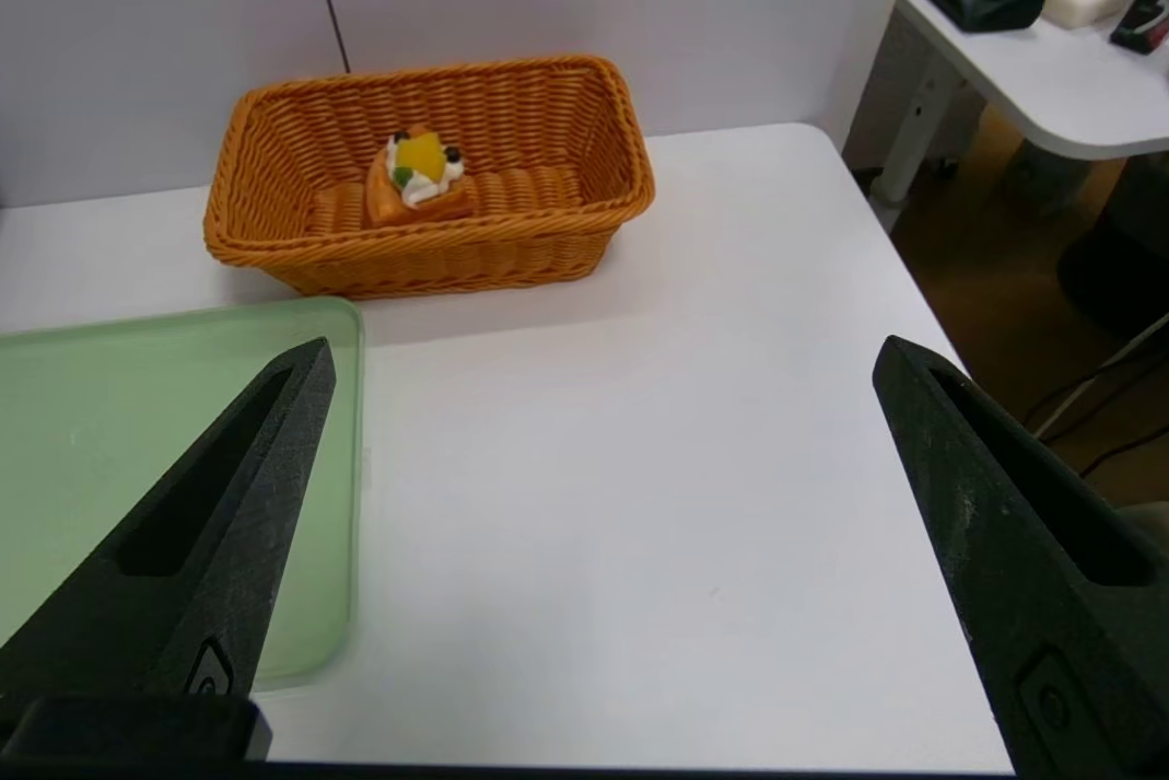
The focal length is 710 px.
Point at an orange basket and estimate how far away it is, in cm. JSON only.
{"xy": [537, 116], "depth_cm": 57.4}
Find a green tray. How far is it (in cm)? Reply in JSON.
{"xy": [12, 433], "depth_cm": 47.1}
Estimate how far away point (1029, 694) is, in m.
0.08
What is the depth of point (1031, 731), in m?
0.08
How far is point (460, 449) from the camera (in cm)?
45.2
